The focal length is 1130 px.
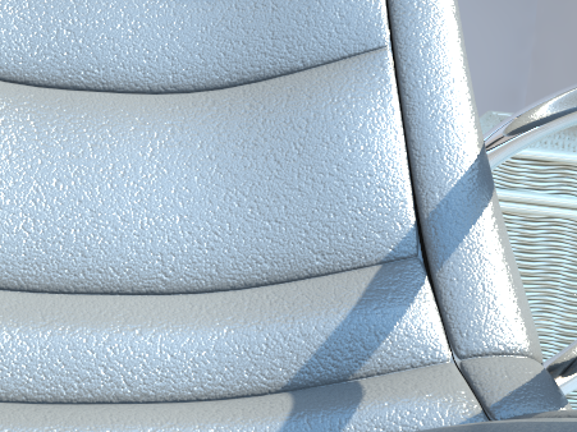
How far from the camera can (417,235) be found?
3.13ft

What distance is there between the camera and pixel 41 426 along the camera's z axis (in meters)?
0.78

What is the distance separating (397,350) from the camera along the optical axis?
0.89 m

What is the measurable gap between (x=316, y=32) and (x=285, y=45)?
31mm

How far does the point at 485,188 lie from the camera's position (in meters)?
0.98

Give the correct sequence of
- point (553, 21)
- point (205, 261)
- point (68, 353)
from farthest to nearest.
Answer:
1. point (553, 21)
2. point (205, 261)
3. point (68, 353)

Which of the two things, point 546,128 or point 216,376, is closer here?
point 216,376

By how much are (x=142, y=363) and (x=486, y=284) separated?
0.94 ft

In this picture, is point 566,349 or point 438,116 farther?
point 438,116

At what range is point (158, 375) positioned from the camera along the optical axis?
0.85 meters

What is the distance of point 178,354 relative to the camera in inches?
34.0

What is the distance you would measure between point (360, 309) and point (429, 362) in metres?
0.07

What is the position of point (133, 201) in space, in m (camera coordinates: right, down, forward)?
(-0.13, -0.01, 0.93)

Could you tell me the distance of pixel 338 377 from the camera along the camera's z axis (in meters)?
0.88

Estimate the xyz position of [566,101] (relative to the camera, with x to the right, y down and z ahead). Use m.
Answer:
(0.23, -0.09, 0.93)

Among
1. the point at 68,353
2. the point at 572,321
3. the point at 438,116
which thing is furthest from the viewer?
the point at 572,321

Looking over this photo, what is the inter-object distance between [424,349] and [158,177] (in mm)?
260

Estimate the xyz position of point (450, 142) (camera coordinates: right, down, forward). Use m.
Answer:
(0.14, -0.06, 0.99)

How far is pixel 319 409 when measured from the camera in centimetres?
83

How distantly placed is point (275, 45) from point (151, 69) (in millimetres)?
114

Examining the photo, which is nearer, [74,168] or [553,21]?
[74,168]

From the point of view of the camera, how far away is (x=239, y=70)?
1.01m

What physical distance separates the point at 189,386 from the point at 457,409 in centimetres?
20
